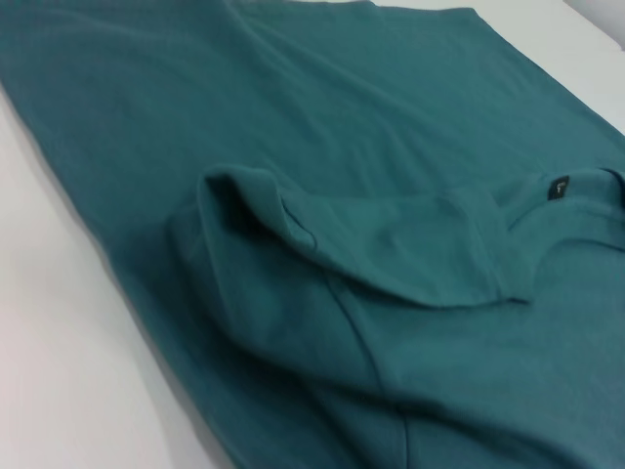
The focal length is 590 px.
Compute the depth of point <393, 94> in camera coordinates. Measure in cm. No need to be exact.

About 46 centimeters

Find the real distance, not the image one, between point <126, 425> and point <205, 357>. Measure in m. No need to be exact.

About 0.04 meters

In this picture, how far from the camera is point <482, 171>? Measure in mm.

About 427 millimeters

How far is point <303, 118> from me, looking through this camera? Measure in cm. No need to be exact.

About 39 centimeters

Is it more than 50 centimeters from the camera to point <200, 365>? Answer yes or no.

No

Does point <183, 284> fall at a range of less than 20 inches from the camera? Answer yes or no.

Yes

